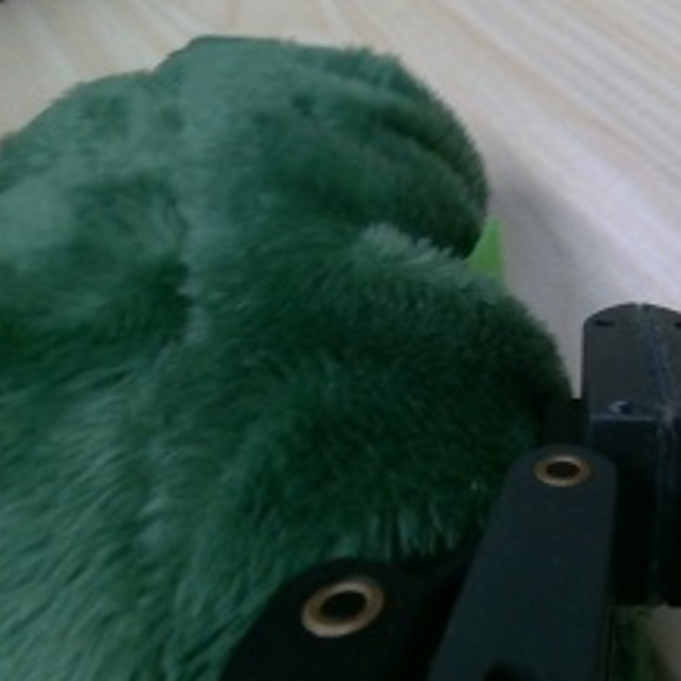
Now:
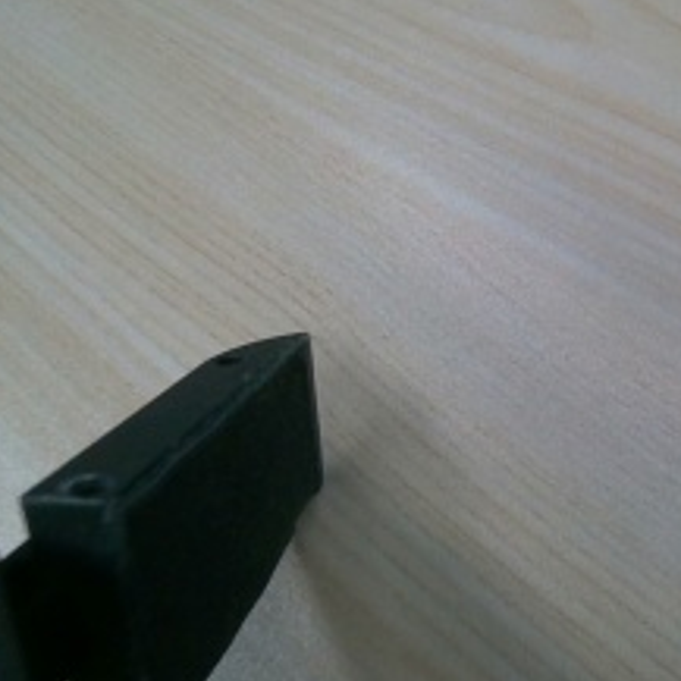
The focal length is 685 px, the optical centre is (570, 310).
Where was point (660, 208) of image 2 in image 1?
out of view
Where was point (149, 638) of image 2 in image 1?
on the gripper
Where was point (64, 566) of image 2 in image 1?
on the gripper
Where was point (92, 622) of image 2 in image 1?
on the gripper
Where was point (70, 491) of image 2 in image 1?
on the gripper
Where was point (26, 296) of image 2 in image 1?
out of view
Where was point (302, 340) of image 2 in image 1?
on the gripper
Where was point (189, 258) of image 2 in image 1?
out of view
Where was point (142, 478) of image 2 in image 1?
on the gripper
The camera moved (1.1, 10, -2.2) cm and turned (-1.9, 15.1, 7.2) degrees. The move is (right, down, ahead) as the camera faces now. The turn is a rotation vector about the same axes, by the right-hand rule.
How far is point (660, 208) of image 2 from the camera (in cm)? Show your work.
Same point in image 1: out of view, so can't triangulate
Depth by eye ≈ 12.0 cm
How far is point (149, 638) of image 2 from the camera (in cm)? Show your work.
Same point in image 1: it moves with the camera, so can't triangulate
Depth by eye ≈ 5.5 cm
